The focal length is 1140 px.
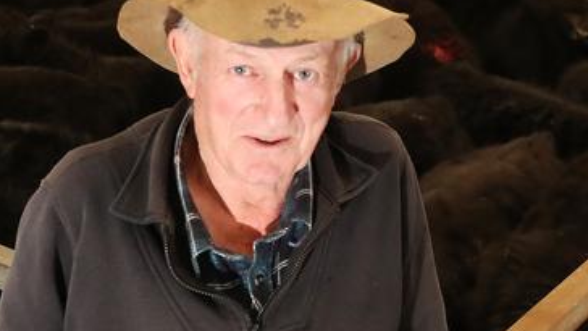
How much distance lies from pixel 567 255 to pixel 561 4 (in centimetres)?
447

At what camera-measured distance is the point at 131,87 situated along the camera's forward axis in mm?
7075

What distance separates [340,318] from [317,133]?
33 cm

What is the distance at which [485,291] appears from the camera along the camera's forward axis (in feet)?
14.6

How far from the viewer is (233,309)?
188 cm

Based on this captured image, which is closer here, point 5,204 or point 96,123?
point 5,204

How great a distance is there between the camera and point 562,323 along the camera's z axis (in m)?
2.37

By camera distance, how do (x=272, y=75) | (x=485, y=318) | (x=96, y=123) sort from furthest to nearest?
1. (x=96, y=123)
2. (x=485, y=318)
3. (x=272, y=75)

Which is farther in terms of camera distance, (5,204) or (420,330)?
(5,204)

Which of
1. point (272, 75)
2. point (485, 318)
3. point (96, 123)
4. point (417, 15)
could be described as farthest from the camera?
point (417, 15)

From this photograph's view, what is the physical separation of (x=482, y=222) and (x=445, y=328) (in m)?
2.96

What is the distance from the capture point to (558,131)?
20.7 ft

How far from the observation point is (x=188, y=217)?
198 cm

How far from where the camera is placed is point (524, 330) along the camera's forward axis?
90.6 inches

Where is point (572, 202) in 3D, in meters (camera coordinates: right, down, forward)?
(1.28, 0.17, 5.25)

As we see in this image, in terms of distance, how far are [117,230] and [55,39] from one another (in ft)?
19.7

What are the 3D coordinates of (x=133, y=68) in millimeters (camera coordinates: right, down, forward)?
(-1029, -620, 7309)

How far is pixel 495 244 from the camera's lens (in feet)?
16.0

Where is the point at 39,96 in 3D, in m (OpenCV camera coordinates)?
(-1.50, -0.41, 6.72)

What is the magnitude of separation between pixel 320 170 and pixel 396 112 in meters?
4.26

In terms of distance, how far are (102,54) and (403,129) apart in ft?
9.23

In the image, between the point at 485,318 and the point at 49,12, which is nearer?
the point at 485,318

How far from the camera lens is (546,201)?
17.5 feet
